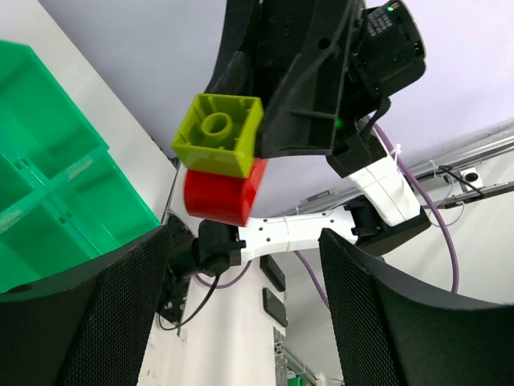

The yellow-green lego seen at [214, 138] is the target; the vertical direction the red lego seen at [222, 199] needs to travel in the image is up.
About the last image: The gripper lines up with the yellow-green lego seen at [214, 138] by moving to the left.
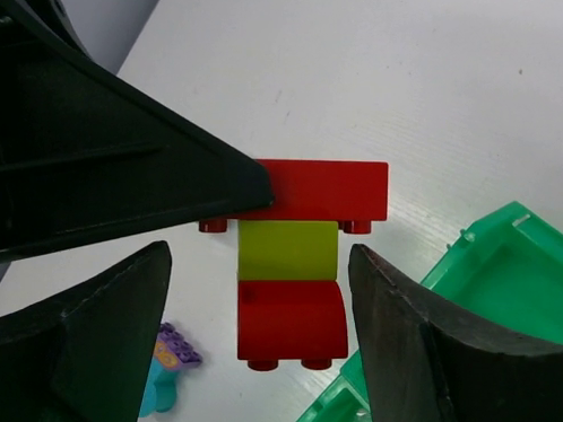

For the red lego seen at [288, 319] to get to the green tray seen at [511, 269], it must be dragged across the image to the right.
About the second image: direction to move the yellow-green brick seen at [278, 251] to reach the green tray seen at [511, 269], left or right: right
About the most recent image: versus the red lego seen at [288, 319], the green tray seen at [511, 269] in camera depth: farther
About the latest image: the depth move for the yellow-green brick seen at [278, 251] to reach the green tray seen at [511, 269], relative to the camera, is farther
